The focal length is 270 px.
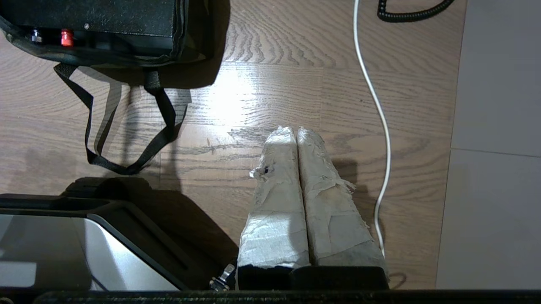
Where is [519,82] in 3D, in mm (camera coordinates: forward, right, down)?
(406, 376, -110)

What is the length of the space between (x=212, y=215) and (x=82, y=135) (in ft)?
1.05

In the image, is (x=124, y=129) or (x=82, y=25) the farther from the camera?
(x=124, y=129)

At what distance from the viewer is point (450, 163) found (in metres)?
0.56

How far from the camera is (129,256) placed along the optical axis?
32.2 cm

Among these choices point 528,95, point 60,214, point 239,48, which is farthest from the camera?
point 239,48

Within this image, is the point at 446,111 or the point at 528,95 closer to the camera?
the point at 528,95

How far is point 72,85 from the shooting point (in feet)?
1.46

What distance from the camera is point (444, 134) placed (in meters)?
0.55

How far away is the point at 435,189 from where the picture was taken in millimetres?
565

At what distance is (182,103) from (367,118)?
377mm

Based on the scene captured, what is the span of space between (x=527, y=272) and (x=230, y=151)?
1.687 ft

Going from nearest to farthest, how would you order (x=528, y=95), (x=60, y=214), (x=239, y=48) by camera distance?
1. (x=60, y=214)
2. (x=528, y=95)
3. (x=239, y=48)

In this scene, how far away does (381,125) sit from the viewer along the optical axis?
552mm

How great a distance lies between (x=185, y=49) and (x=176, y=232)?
1.223 ft

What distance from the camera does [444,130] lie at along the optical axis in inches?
21.75

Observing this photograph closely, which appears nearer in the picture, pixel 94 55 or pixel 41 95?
pixel 94 55

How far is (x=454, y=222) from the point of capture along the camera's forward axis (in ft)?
1.76

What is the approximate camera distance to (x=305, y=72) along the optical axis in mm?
544

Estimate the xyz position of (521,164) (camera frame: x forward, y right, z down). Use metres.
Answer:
(0.398, 0.372, 0.015)

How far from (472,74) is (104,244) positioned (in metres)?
0.66

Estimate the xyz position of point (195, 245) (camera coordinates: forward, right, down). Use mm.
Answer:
(579, -162, 196)

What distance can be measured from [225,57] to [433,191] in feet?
1.68
